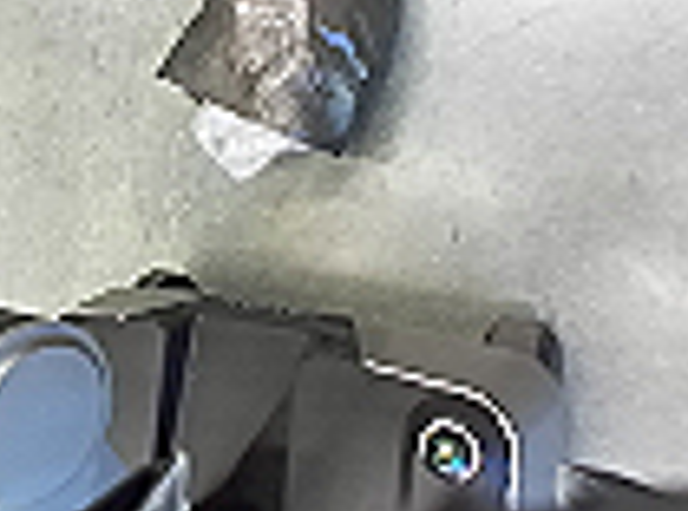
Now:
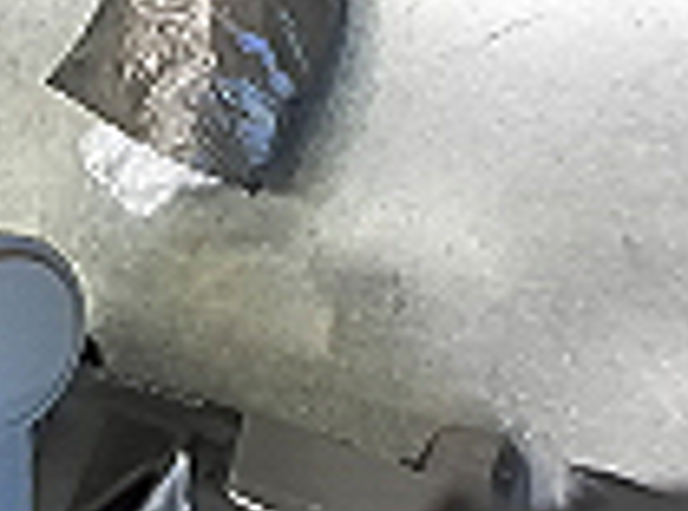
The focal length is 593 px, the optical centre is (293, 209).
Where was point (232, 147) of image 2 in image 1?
[323, 122]
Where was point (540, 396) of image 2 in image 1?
[567, 294]
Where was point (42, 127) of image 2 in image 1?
[127, 108]
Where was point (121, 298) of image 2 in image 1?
[215, 246]
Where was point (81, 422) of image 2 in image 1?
[230, 333]
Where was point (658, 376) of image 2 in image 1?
[653, 273]
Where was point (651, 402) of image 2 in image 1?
[648, 292]
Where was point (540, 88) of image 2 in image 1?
[561, 63]
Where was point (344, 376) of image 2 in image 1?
[412, 293]
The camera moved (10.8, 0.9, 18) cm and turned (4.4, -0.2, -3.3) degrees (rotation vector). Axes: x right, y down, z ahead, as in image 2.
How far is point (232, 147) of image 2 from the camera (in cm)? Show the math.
Match in image 1: (323, 122)
Lens distortion: small
Corrected for the turn = (323, 122) rotated by (-4.4, 0.2, 3.3) degrees = (328, 170)
Shift in x = 328 - 232 = 96 px
Pixels from centre = 328 - 293 = 35 px
Depth = (focal length * move right - pixels from centre * move ahead) / shift = (593 * 10.8 - 35 * 18) / 96 = (6404.4 - 630) / 96 = 5774.4 / 96 = 60.1 cm
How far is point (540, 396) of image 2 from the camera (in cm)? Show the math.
Match in image 1: (567, 294)
Lens distortion: small
Corrected for the turn = (567, 294) rotated by (-4.4, 0.2, 3.3) degrees = (567, 357)
Shift in y = 357 - 396 = -39 px
Pixels from centre = 357 - 209 = 148 px
Depth = (focal length * move down - pixels from centre * move ahead) / shift = (593 * 0.9 - 148 * 18) / (-39) = (533.7 - 2664) / (-39) = -2130.3 / (-39) = 54.6 cm
